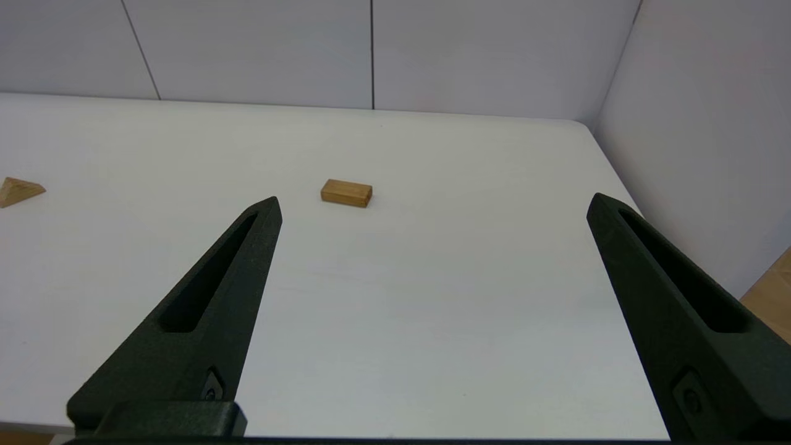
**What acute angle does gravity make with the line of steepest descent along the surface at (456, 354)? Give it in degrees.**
90°.

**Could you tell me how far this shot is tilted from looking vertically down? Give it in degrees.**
50°.

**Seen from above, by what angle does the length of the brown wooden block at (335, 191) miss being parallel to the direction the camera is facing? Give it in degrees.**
73°.

